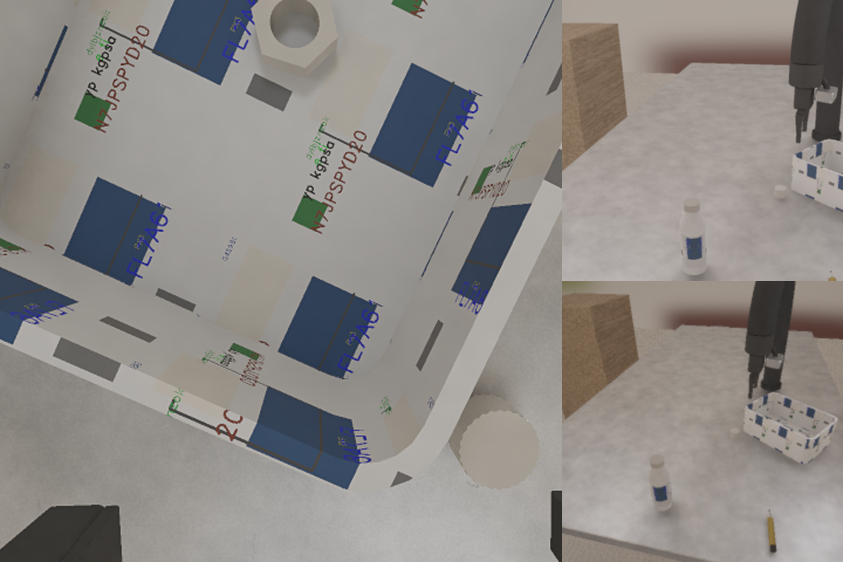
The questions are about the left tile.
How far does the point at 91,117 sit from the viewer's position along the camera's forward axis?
0.224m

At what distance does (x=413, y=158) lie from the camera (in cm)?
21.9

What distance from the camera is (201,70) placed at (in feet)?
0.722

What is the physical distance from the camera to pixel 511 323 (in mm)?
225

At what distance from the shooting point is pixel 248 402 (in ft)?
0.514

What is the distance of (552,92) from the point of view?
160 millimetres

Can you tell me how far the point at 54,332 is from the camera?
14.6cm

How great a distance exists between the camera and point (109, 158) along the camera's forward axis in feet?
0.737

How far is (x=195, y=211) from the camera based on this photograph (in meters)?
0.225

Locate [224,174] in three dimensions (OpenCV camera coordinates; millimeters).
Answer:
(-20, -37, 223)

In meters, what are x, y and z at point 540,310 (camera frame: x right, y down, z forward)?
(0.097, 0.011, 0.224)

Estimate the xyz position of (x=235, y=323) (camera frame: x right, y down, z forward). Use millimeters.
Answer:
(-16, 15, 228)

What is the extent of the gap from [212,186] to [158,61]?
0.152 feet
